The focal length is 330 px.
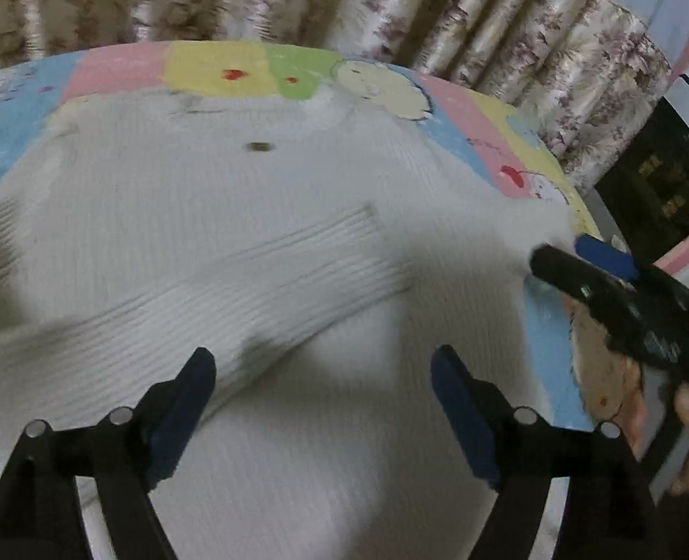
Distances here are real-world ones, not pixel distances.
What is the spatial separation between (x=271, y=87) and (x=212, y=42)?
0.128 meters

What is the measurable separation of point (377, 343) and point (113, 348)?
14.4 cm

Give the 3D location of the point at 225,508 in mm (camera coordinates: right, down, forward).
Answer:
(-52, 106, 118)

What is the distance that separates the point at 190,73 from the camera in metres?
0.262

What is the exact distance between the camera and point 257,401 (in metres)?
0.150

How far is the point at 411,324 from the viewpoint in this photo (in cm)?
20.3

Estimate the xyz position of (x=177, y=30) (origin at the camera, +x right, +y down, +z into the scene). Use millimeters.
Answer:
(-302, -456, 420)

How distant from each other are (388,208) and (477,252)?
0.276 ft

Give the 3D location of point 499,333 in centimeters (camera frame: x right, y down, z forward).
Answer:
(11.6, 4.1, 22.5)

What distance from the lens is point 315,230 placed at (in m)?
0.213

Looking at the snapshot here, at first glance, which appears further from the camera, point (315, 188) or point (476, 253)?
point (476, 253)

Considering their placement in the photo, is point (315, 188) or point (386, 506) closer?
point (386, 506)

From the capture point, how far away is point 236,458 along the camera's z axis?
133 millimetres

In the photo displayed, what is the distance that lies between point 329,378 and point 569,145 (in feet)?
2.834

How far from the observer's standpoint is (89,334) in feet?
0.424

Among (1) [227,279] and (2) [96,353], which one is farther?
(1) [227,279]

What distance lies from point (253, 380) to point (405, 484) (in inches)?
3.86

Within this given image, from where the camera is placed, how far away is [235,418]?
14.2 cm

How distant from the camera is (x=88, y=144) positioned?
0.174 metres

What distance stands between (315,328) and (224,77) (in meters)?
0.270

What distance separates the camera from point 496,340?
0.724 feet

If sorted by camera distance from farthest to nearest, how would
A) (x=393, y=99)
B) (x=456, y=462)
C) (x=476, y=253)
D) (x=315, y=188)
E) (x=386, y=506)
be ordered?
(x=393, y=99), (x=476, y=253), (x=315, y=188), (x=456, y=462), (x=386, y=506)

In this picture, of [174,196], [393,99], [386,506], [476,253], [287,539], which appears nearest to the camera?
[287,539]
